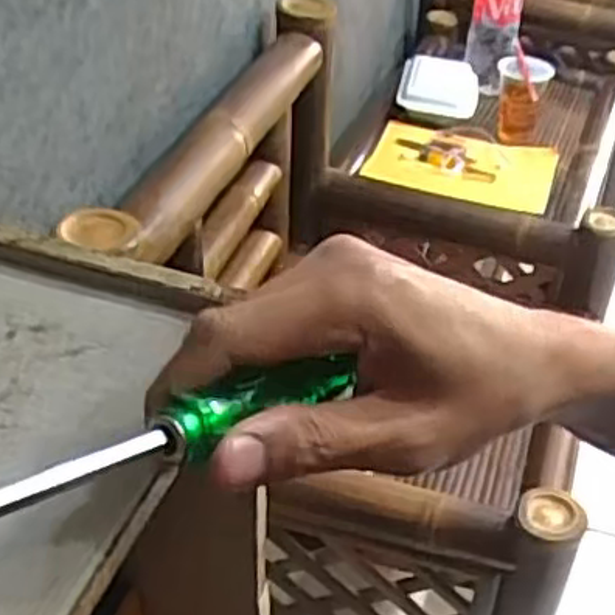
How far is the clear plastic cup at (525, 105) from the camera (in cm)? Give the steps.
Edge pixels: (524, 54), (521, 145)
True span ≈ 15.8 cm
Apparent span = √((524 − 521)² + (145 − 54)²) = 91 px
Focal length ≈ 930 px
Distance = focal length × true span / apparent span = 930 × 15.8 / 91 = 161.5 cm
